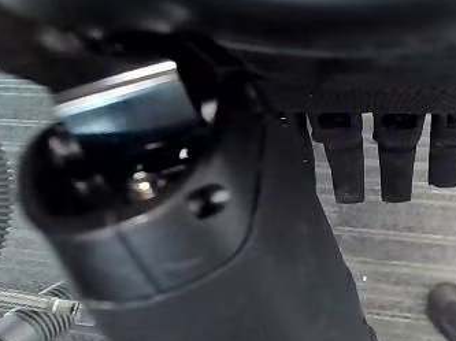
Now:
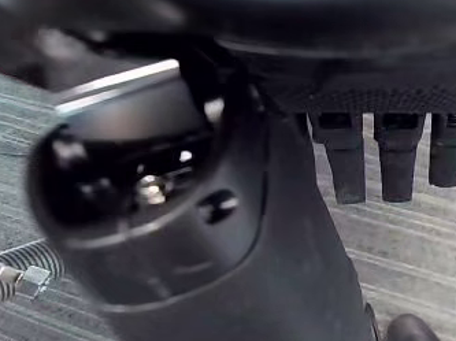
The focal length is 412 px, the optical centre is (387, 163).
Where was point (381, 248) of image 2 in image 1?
[405, 224]
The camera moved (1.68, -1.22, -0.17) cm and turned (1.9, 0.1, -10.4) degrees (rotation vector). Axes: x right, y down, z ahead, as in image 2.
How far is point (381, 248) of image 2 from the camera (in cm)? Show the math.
Match in image 1: (405, 224)
Lens distortion: small
Without the rotation = (405, 224) rotated by (-1.9, -0.1, 10.4) degrees = (392, 240)
Shift in x = 392 − 381 = 11 px
Pixels from centre = 392 − 387 = 5 px
Depth = (focal length × move right − pixels from centre × move ahead) / shift = (412 × 1.68 − 5 × (-0.17)) / 11 = (692.16 − (-0.85)) / 11 = 693.01 / 11 = 63.0 cm
